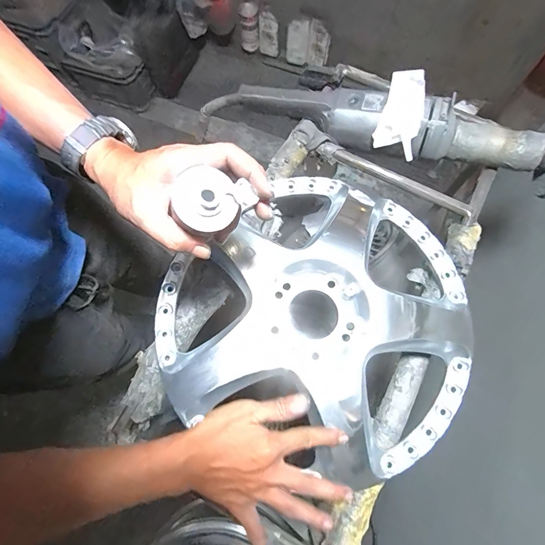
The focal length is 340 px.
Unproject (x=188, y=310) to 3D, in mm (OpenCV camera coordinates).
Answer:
(-125, 56, 505)

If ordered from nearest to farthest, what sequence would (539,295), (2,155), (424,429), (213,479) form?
(2,155) < (213,479) < (424,429) < (539,295)

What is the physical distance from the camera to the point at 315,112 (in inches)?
22.88

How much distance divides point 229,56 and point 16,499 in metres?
1.746

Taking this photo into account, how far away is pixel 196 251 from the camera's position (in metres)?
0.314

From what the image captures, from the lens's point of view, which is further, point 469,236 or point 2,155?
point 469,236

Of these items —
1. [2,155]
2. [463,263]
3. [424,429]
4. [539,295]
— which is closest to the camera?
[2,155]

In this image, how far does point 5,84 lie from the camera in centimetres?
30.2

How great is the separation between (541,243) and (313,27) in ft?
3.735

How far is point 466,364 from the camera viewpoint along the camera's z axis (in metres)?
0.459

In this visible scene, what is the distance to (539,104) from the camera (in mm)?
1490

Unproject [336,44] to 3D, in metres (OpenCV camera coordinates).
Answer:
(0.276, -0.976, 1.455)

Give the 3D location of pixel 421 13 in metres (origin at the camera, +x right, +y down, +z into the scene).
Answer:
(0.555, -0.967, 1.271)

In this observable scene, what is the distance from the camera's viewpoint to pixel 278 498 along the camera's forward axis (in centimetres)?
36.6

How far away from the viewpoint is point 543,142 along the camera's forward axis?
0.518m

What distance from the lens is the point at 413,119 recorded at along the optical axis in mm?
533

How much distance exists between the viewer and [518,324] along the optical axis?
1031mm

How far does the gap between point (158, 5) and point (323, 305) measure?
1.434 meters

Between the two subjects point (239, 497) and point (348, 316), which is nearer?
point (239, 497)

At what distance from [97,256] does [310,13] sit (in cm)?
131.3

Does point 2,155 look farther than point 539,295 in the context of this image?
No

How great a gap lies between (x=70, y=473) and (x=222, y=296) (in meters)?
0.284

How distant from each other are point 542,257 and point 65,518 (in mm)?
1173
